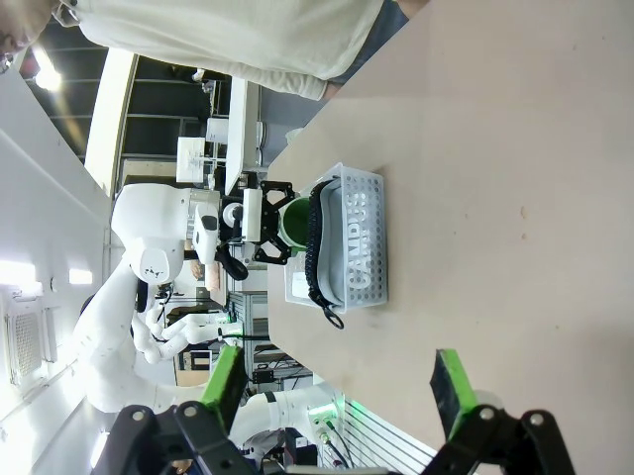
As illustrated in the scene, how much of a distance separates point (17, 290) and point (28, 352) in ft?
1.717

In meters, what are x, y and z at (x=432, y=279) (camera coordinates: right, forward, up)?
(0.141, 0.421, -0.043)

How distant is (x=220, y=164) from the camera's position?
3881 millimetres

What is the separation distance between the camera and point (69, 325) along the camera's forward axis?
2.982 meters

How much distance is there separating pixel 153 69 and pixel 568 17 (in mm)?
5243

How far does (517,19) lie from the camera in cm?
27.1

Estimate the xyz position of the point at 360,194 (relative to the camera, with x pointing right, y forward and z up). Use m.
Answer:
(0.061, 0.506, 0.072)

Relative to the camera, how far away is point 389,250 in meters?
0.510

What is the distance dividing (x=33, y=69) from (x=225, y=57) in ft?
11.369

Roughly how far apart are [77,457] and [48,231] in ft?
7.433

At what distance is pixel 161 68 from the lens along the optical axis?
4.246 m

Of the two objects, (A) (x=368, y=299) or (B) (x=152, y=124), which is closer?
(A) (x=368, y=299)

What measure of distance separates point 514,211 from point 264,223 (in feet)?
1.292

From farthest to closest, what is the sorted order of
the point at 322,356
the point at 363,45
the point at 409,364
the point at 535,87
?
the point at 322,356, the point at 363,45, the point at 409,364, the point at 535,87

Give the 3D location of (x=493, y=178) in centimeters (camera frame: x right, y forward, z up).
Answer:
(17.8, 32.7, 6.7)

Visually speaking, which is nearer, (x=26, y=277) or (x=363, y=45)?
(x=363, y=45)

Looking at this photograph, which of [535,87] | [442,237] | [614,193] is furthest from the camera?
[442,237]

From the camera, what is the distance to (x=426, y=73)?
42.1 centimetres

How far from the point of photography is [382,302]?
0.509 metres

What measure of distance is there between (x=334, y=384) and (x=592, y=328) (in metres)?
0.544

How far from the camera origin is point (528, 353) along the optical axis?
0.918ft

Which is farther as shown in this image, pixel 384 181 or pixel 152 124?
pixel 152 124

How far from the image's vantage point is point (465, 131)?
14.27 inches
